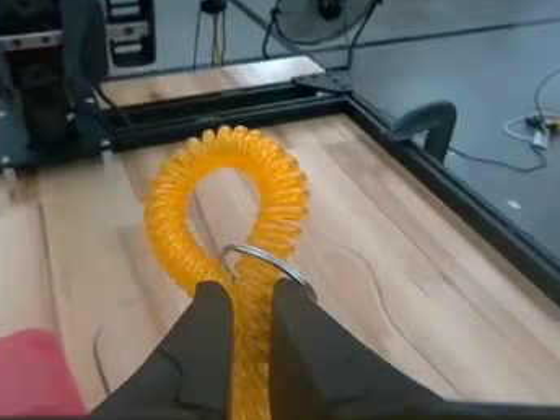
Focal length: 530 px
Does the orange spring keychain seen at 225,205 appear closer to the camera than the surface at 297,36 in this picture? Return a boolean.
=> True
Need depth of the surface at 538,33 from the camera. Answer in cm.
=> It's roughly 347.0cm from the lens.
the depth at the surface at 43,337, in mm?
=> 301mm, roughly.
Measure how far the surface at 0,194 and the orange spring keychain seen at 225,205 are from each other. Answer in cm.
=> ~23.5cm
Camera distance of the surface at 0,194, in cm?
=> The depth is 51.0cm.
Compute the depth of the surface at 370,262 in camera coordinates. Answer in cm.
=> Roughly 48.7cm.
